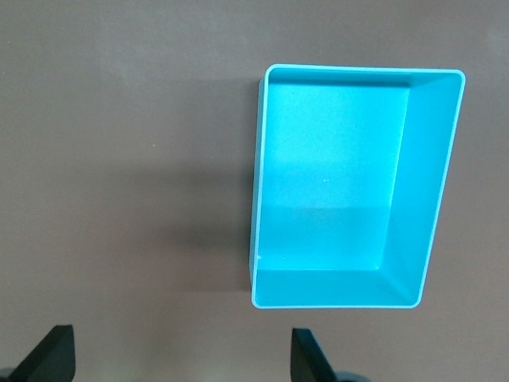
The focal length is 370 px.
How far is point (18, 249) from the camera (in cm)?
58.3
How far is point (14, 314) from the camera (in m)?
0.614
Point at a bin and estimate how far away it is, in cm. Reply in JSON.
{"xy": [433, 183], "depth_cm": 48.6}
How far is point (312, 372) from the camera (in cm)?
11.6
